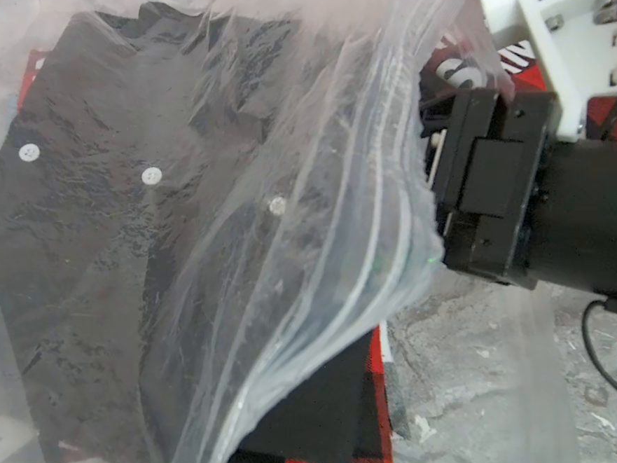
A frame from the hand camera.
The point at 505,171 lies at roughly 194 millimeters from the camera.
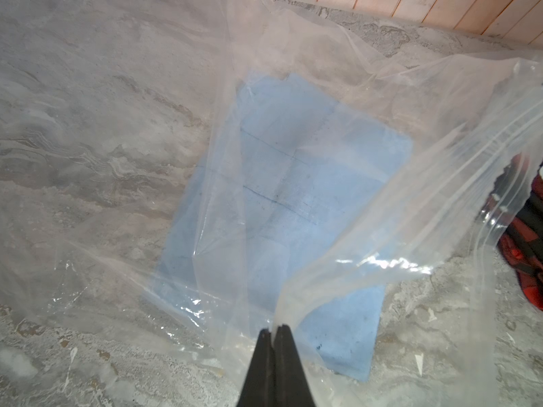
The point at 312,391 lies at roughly 206 millimeters from the camera.
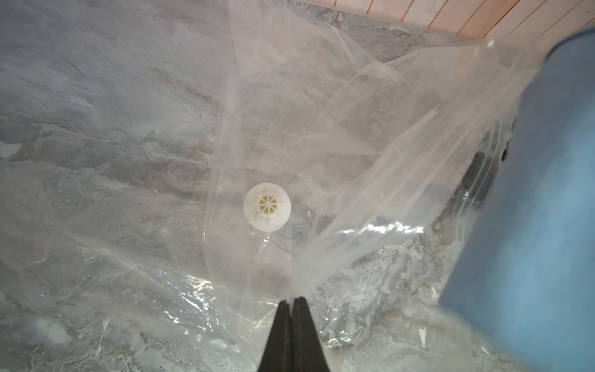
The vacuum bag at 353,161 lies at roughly 285 millimeters from the camera.
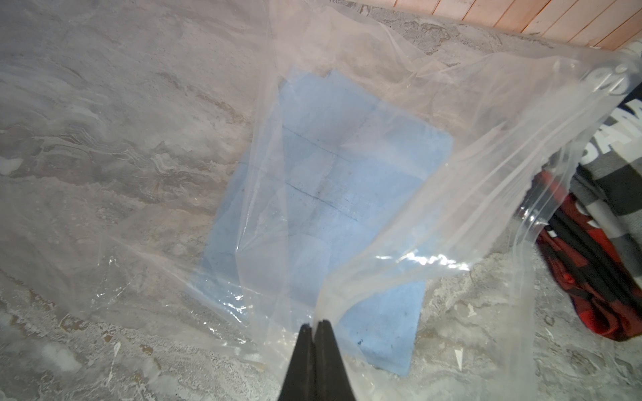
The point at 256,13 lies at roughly 322 millimeters from the camera.
